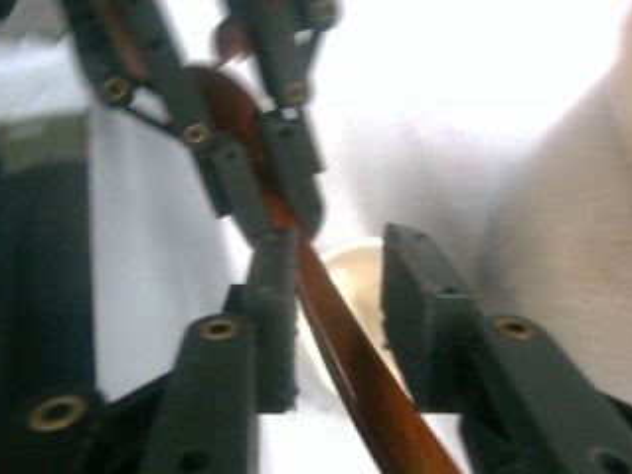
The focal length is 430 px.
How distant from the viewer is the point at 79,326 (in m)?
0.28

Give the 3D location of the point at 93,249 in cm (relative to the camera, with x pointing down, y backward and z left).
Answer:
(0.7, -22.4, 11.8)

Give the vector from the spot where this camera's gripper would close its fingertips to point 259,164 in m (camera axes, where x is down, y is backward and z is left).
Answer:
(-0.030, -0.028, 0.024)

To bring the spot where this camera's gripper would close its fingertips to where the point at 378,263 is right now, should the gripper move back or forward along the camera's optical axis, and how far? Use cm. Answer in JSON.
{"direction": "forward", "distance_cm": 6.7}

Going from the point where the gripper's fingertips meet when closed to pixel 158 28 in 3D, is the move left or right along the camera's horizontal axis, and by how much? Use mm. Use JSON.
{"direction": "left", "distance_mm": 43}

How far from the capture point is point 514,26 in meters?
0.34

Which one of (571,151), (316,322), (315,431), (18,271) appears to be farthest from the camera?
(18,271)

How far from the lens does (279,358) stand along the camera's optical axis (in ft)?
0.24

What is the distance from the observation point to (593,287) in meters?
0.17

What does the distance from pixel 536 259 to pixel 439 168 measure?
0.320 ft

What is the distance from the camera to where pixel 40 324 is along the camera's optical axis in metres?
0.28

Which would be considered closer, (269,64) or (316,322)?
(316,322)

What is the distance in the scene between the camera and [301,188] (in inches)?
5.36

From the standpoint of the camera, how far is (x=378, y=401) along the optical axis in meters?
0.08

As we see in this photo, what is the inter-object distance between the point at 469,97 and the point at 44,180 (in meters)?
0.33

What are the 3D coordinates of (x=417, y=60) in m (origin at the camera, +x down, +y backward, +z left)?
(-0.128, -0.312, -0.073)

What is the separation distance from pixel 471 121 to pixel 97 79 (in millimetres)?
253

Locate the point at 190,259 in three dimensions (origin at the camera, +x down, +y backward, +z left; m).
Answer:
(0.012, -0.229, 0.068)

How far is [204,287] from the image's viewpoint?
0.737 feet

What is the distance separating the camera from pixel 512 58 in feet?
1.07

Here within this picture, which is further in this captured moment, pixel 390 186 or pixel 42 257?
pixel 42 257

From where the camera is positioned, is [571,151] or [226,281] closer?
[571,151]

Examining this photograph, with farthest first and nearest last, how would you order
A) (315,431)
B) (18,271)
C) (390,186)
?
(18,271) > (390,186) > (315,431)

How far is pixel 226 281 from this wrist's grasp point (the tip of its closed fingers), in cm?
12.7

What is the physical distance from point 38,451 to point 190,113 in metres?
0.09

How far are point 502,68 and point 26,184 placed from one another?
0.38 m

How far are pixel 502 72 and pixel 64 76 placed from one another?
929 mm
